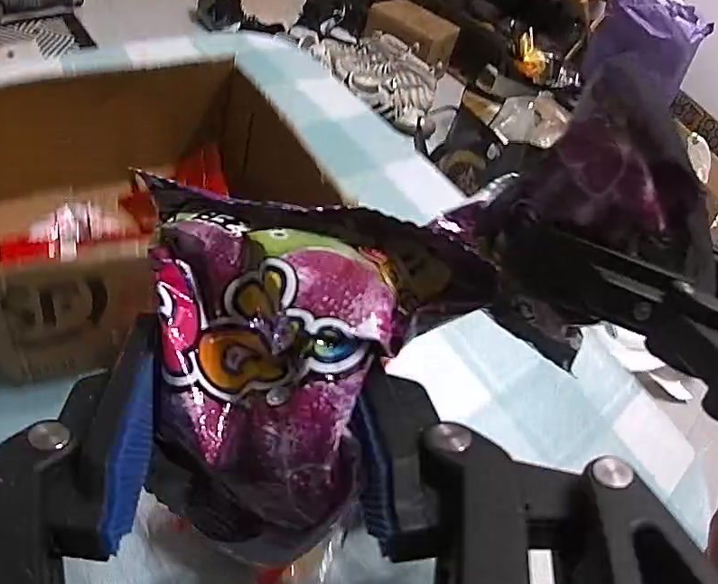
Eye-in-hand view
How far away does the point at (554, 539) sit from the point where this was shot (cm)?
In camera coordinates, the point at (554, 539) has a depth of 7.6 centimetres.
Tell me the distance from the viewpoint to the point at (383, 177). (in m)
Along the camera's viewing axis, the point at (383, 177) is 0.498 metres out.
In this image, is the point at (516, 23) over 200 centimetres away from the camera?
No
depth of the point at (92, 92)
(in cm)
From where the picture was taken, the point at (92, 92) is about 31.8 centimetres away.
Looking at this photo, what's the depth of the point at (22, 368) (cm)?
From the viewpoint of this photo, the point at (22, 368) is 27.1 centimetres away.
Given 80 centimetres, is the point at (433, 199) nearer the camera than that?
Yes
